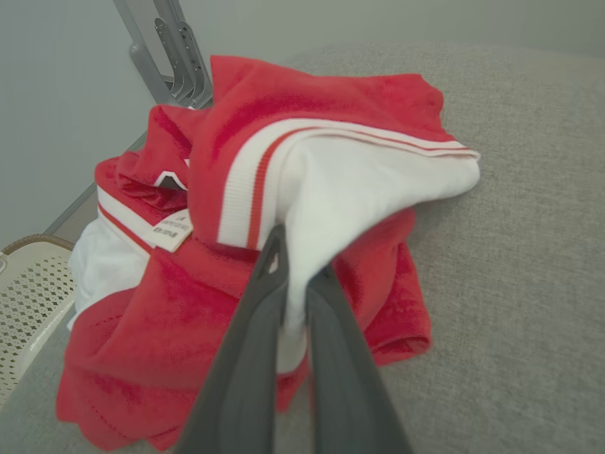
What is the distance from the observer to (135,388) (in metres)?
0.115

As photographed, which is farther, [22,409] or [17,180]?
[17,180]

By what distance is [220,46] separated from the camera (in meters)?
0.718

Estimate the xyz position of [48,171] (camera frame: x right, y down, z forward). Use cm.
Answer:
(-47.6, -10.3, 53.2)

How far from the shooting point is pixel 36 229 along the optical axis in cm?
54.3

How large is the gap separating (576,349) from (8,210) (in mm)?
725

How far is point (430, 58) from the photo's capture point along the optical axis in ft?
0.823

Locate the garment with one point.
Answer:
[270,157]

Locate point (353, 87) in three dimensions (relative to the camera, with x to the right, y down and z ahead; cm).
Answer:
(2.6, -7.0, 15.4)

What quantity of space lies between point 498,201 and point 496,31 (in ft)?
1.610

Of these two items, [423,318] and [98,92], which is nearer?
[423,318]

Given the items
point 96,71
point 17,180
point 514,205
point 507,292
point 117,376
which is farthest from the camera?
point 96,71

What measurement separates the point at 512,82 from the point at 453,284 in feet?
0.549

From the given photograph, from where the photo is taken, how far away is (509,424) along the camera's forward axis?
0.354ft

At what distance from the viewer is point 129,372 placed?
10.6 cm

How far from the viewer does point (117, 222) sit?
6.36 inches

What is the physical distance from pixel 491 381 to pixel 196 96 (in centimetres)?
91.5

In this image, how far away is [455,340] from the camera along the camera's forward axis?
0.125 m
